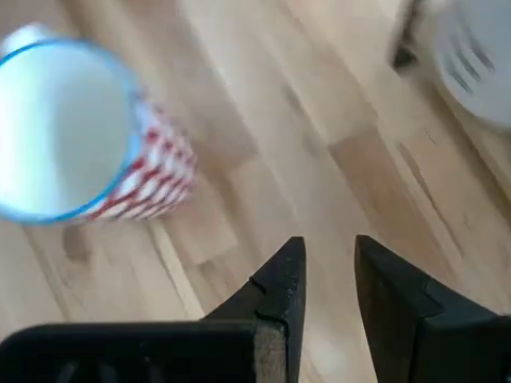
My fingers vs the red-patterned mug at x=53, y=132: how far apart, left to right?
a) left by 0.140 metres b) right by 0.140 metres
a
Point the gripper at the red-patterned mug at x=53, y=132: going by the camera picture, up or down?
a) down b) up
b
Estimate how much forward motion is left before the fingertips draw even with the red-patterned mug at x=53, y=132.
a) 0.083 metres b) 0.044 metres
a
